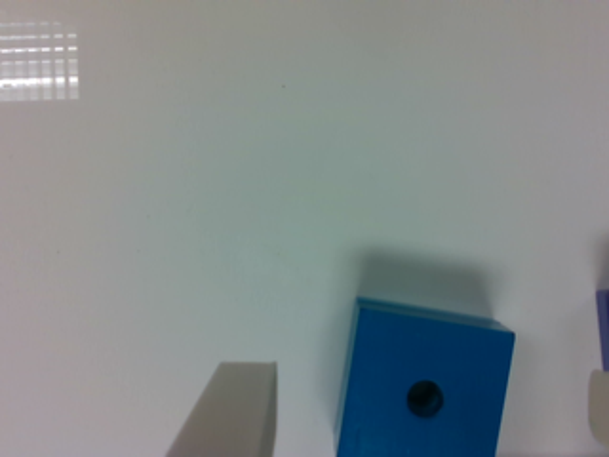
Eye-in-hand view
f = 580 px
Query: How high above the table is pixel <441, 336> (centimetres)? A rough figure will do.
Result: 3 cm
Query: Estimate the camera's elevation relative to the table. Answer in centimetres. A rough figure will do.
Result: 28 cm
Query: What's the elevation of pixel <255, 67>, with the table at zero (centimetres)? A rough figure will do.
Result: 0 cm
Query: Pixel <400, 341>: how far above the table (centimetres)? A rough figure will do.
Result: 3 cm
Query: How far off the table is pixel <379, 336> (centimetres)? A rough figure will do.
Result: 3 cm
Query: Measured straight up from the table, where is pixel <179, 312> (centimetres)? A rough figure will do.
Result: 0 cm
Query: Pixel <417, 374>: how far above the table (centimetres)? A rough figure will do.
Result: 3 cm
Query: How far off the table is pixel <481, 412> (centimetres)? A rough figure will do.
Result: 3 cm
